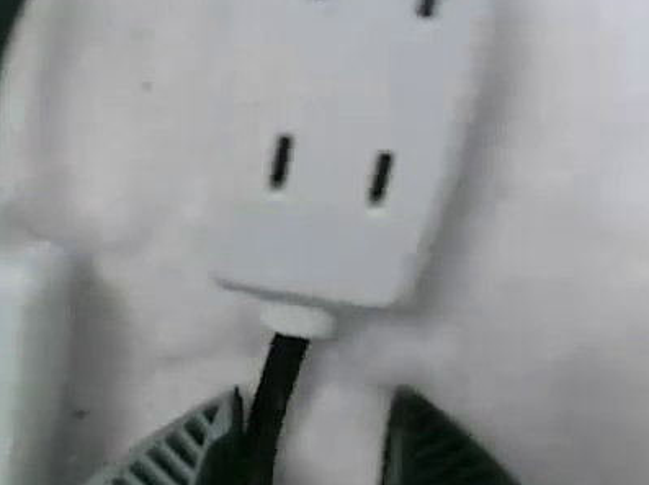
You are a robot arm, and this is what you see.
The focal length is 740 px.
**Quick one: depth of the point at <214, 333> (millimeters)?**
115mm

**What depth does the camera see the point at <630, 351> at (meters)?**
0.117m

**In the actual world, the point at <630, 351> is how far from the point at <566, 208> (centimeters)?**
2.7cm

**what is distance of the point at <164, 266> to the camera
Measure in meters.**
0.111m

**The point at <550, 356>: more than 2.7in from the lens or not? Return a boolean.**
True

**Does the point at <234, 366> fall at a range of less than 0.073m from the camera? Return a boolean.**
False

